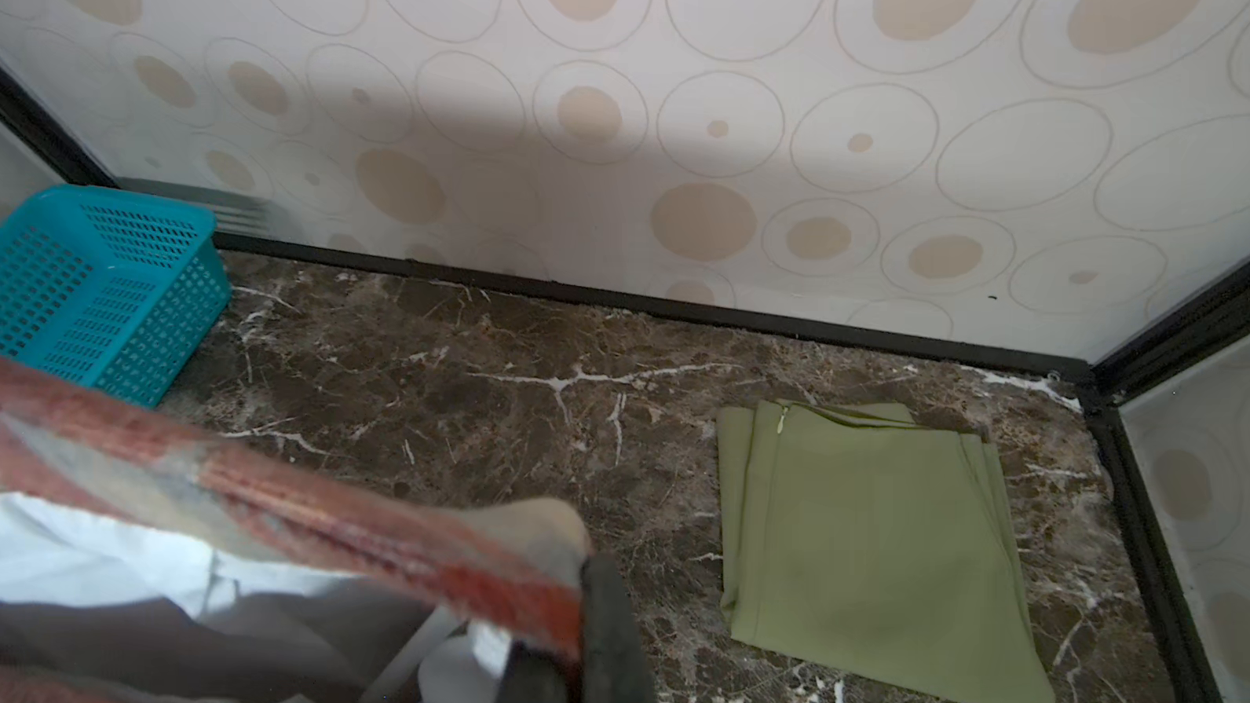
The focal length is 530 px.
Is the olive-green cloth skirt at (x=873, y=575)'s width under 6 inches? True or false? false
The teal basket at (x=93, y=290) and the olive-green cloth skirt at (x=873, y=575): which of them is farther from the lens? The teal basket is more distant.
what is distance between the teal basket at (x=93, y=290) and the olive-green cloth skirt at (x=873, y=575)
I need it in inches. The distance is about 35.5 inches.
